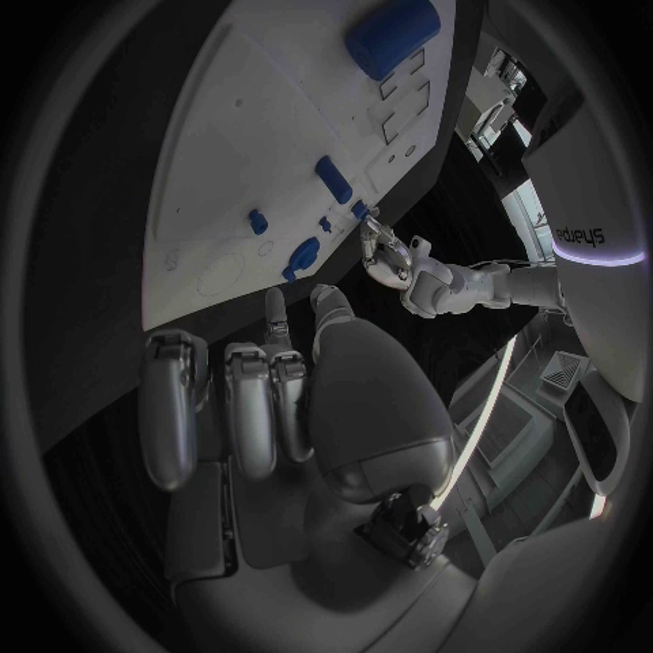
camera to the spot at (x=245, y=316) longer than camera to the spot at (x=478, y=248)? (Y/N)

N

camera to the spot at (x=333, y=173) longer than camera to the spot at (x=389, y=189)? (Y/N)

N

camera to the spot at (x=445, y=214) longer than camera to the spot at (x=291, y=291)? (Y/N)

Y

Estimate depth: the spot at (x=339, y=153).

0.141 m, roughly.

